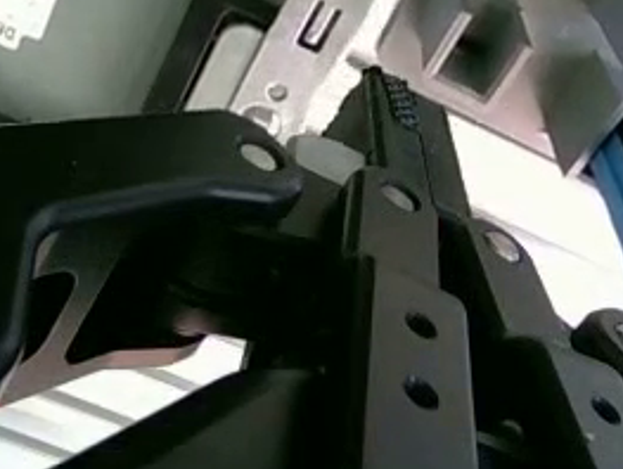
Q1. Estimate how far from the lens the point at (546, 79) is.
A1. 376 mm

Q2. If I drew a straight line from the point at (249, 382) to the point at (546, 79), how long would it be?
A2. 315 mm

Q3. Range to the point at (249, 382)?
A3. 88 mm

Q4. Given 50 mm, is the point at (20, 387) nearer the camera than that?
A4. no

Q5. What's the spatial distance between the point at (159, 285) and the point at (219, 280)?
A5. 7 mm

